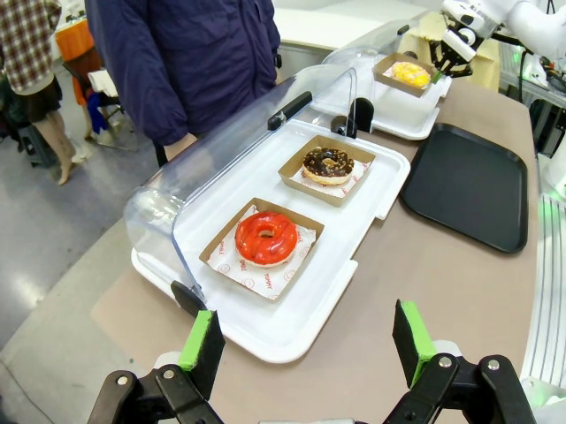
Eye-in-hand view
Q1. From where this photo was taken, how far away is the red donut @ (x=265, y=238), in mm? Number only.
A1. 464

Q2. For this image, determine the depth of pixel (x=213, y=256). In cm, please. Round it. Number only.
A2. 47

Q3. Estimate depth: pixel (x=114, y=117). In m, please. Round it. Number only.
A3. 2.53

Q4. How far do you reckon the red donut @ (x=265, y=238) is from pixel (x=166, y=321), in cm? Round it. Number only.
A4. 19

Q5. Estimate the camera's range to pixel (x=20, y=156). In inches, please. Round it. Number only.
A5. 94

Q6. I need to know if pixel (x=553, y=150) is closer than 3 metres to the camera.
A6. yes

